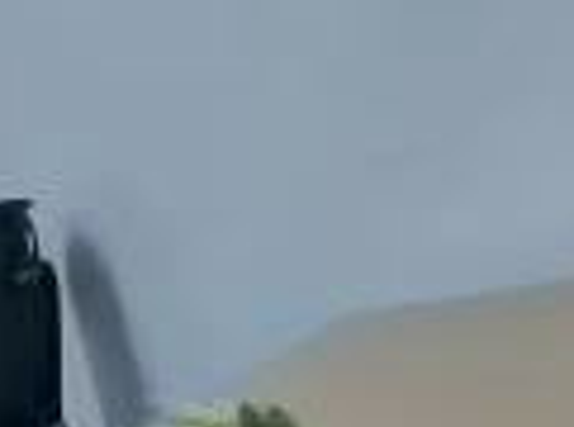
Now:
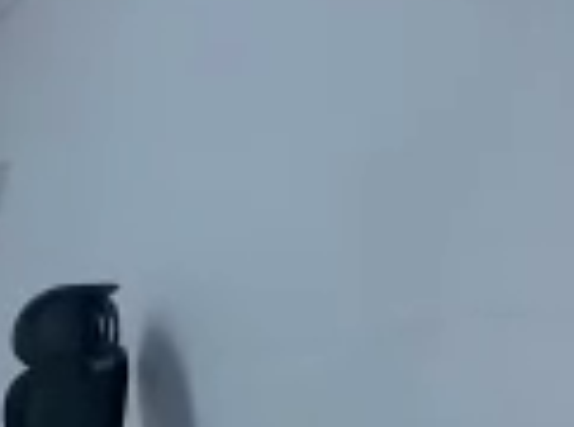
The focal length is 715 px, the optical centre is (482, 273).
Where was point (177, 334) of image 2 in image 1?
[99, 240]
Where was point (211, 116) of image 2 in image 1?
[93, 23]
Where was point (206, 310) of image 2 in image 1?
[121, 210]
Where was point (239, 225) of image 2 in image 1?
[133, 123]
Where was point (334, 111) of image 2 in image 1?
out of view
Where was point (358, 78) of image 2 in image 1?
out of view
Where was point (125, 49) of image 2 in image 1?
out of view
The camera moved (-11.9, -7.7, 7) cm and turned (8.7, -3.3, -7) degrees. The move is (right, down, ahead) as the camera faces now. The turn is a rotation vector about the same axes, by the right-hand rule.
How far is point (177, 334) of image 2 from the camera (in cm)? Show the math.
In image 1: (99, 240)
Lens distortion: too large to triangulate
Depth ≈ 147.8 cm
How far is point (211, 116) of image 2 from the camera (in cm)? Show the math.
In image 1: (93, 23)
Lens distortion: too large to triangulate
Depth ≈ 134.0 cm
